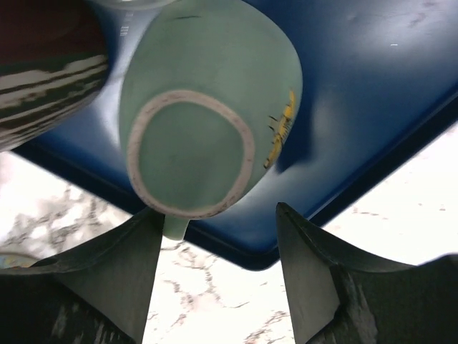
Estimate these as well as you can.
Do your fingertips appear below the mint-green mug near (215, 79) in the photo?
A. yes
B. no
A
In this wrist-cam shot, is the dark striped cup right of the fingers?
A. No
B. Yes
A
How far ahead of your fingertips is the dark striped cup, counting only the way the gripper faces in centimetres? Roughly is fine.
1cm.
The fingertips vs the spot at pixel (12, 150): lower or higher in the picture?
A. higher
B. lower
B
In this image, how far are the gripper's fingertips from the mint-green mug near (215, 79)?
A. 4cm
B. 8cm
B
